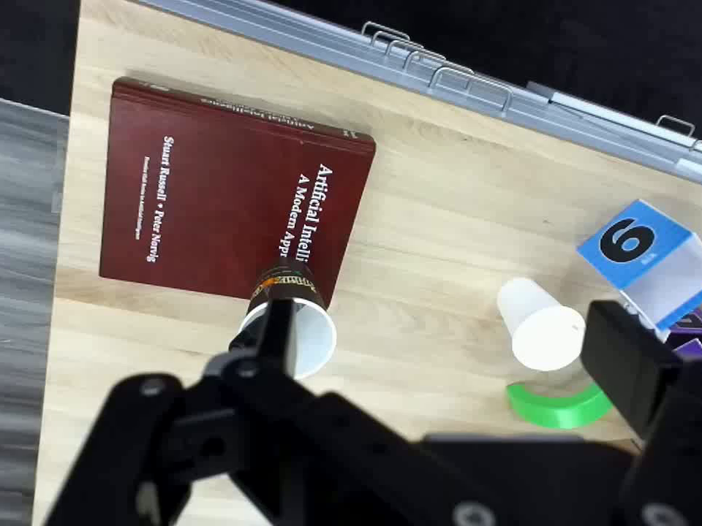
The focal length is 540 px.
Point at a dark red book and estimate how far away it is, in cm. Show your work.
Position in the image: (238, 177)
Opposite edges: (107, 175), (350, 232)
Size in pixels = √((350 - 107)² + (232 - 175)²) = 250 px
Physical size ≈ 23.9 cm
Depth = focal length · physical size / size in pixels = 540 · 23.9 / 250 = 51.6 cm
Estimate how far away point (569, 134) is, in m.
0.572
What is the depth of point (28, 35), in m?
1.210
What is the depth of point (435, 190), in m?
0.584
